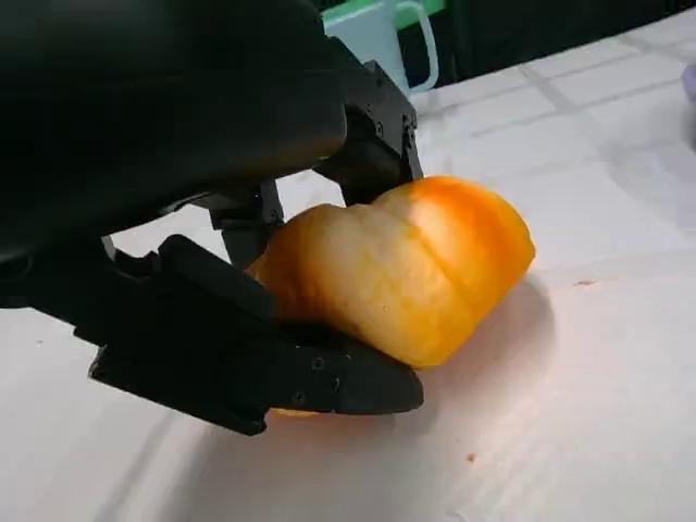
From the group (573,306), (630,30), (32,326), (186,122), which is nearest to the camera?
(186,122)

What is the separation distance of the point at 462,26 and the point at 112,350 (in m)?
0.52

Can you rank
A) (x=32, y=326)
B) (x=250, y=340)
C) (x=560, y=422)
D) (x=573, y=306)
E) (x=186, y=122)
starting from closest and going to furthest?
(x=186, y=122) → (x=250, y=340) → (x=560, y=422) → (x=573, y=306) → (x=32, y=326)

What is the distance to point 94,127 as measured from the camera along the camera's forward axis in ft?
0.18

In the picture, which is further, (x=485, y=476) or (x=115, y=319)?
(x=485, y=476)

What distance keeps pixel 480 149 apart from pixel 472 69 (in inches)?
10.58

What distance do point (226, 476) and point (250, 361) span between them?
2.79 inches

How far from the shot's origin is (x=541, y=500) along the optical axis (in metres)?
0.10

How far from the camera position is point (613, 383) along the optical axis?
0.392 ft

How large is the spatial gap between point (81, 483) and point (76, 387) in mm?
70

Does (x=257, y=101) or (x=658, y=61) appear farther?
(x=658, y=61)

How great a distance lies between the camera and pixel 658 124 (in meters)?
0.24

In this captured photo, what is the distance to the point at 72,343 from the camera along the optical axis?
25.7cm

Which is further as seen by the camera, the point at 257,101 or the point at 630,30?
the point at 630,30

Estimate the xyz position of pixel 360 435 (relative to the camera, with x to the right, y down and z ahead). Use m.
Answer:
(0.002, 0.054, 0.133)

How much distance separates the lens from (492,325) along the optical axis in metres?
0.15

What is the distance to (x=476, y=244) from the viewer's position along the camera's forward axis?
11.9cm

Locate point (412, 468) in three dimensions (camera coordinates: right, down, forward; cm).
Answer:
(1.6, 5.8, 11.9)

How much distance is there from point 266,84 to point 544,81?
375 millimetres

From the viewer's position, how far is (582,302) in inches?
5.81

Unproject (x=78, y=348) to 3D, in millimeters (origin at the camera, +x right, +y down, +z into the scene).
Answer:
(-160, 50, 247)

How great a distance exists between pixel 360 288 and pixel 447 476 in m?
0.06

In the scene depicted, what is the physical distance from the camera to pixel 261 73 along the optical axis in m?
0.07
